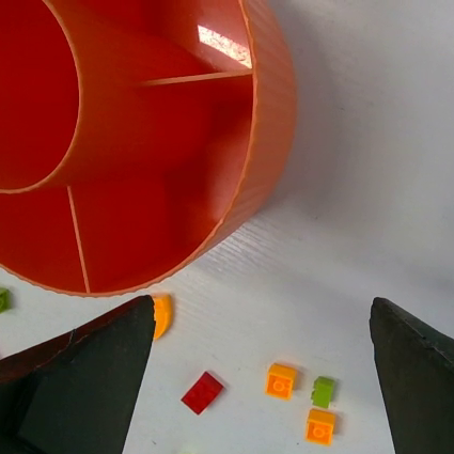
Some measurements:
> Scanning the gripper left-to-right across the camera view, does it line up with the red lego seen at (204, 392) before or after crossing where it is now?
before
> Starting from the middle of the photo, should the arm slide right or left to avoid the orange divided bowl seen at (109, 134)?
right
